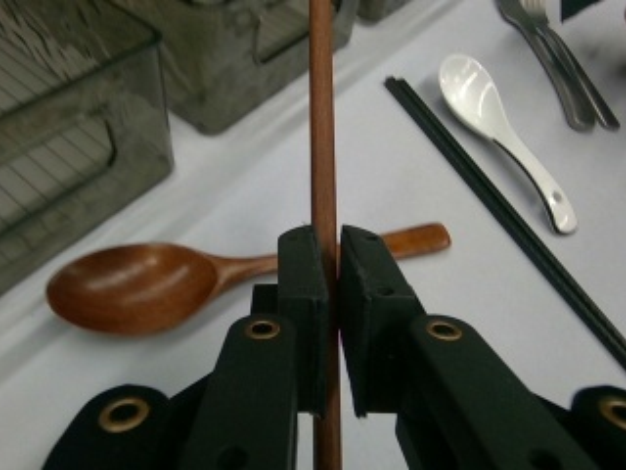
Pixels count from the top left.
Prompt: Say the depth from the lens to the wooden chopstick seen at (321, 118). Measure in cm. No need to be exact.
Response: roughly 12 centimeters

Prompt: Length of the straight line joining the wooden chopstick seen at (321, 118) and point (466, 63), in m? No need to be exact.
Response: roughly 0.21 meters

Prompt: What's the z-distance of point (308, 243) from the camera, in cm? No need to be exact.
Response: roughly 10 centimeters

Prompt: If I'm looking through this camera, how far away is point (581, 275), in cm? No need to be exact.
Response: roughly 23 centimeters

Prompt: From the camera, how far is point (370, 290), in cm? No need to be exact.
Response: roughly 8 centimeters

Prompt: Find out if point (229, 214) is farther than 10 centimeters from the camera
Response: yes

